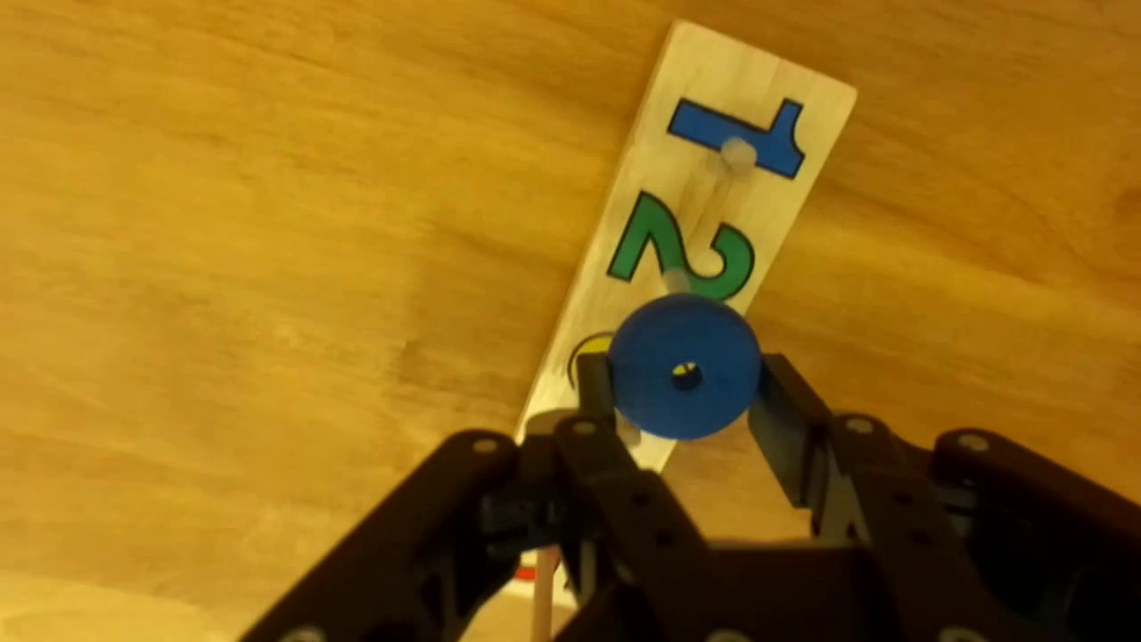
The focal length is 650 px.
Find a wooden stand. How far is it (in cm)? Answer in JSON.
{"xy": [714, 68], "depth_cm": 17.9}
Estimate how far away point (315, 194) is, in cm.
20.1
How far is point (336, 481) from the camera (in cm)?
25.2
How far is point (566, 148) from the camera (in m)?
0.194
